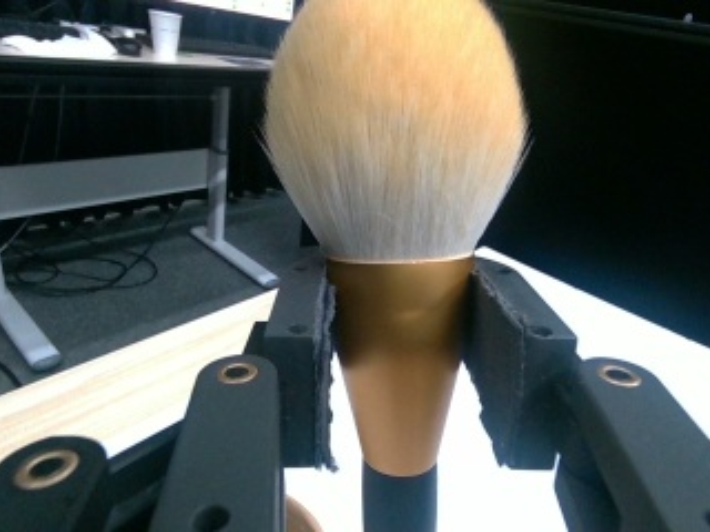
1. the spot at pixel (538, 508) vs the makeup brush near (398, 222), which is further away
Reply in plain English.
The spot at pixel (538, 508) is the farther one.
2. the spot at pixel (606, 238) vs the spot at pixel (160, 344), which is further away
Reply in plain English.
The spot at pixel (606, 238) is the farther one.
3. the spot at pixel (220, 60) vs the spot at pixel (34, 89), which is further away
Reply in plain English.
The spot at pixel (34, 89) is the farther one.
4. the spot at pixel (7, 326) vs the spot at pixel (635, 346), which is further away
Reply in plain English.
The spot at pixel (7, 326) is the farther one.
